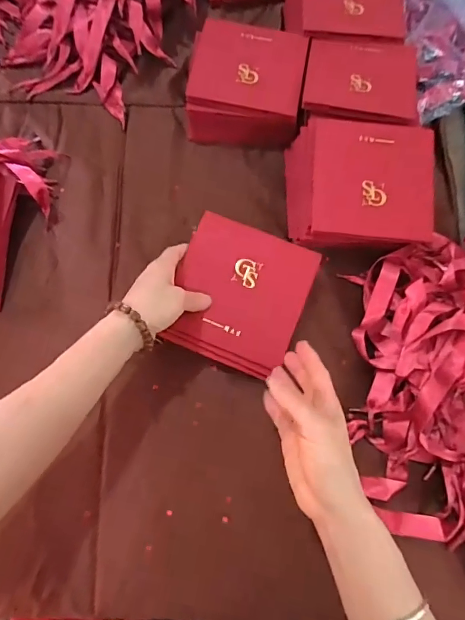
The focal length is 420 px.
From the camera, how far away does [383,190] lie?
1.577 ft

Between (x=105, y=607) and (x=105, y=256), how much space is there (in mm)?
350

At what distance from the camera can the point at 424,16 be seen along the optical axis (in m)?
0.600

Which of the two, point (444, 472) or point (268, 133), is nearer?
point (444, 472)

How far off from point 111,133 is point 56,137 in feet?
0.242

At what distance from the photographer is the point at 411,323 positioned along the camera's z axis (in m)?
0.439

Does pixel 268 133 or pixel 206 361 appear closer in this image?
pixel 206 361

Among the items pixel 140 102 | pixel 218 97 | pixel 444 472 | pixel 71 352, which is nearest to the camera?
pixel 71 352

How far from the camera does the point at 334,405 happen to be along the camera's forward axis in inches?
13.62

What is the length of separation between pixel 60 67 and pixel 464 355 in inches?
24.58

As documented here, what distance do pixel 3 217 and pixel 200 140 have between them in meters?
0.262

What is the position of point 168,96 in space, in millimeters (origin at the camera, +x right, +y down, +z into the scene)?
(-90, -302, 595)

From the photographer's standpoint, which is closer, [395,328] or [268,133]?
[395,328]

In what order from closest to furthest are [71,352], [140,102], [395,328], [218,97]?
[71,352] < [395,328] < [218,97] < [140,102]

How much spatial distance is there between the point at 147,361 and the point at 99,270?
0.416 feet

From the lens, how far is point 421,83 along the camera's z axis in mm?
586

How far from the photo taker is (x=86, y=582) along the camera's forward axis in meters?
0.376

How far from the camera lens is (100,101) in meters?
0.581

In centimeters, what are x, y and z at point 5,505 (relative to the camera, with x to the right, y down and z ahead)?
(-16.3, 14.1, 30.2)

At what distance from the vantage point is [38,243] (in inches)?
19.65

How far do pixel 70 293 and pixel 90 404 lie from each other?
6.63 inches

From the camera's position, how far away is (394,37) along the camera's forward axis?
0.571 meters

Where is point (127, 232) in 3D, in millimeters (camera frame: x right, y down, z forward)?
(-128, -95, 511)
